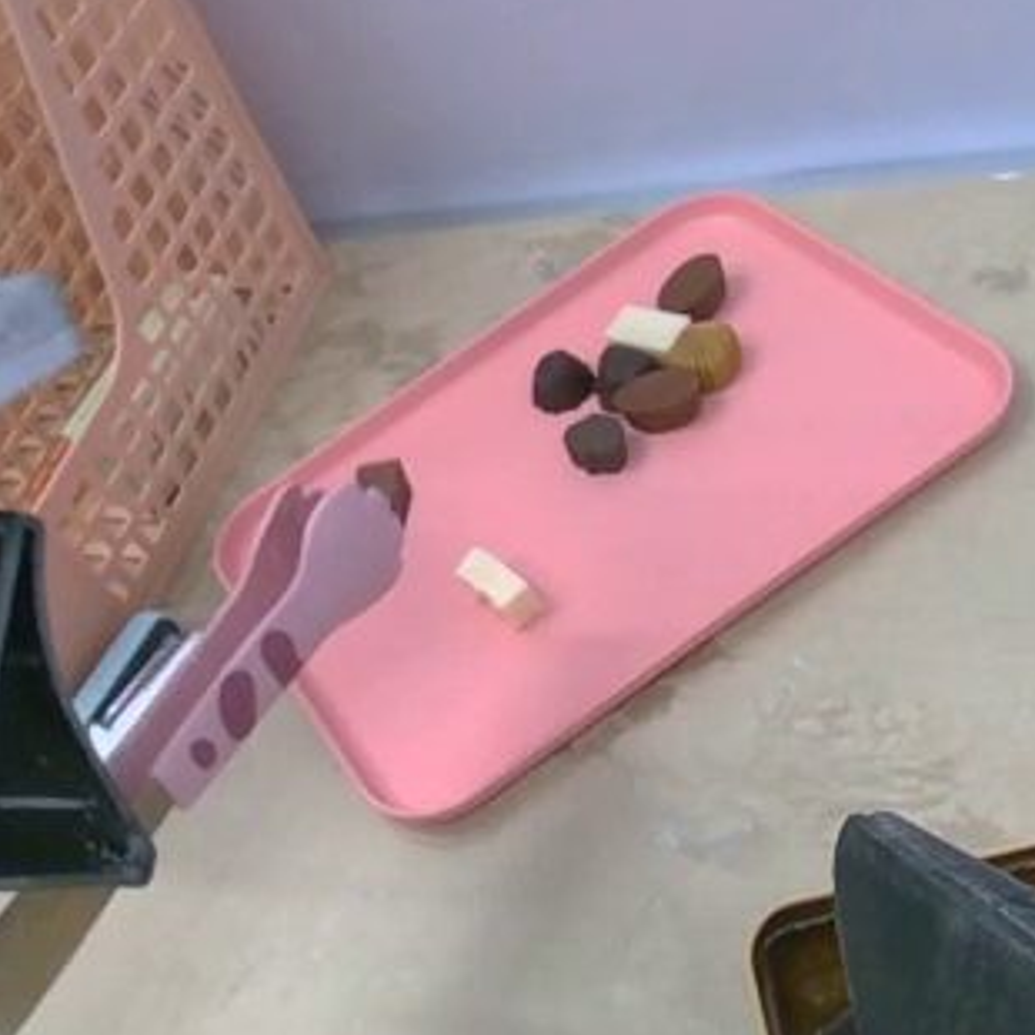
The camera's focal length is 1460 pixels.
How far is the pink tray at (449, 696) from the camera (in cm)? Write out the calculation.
Physical size ≈ 30.5 cm
Opposite edges: (302, 694), (888, 280)
Size in the image = sqrt((888 - 302)^2 + (694 - 280)^2) = 717 px
Depth = focal length * physical size / size in the image = 1460 * 30.5 / 717 = 62.1 cm
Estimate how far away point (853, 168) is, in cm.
67.8
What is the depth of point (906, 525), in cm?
55.1
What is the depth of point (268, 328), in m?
0.74
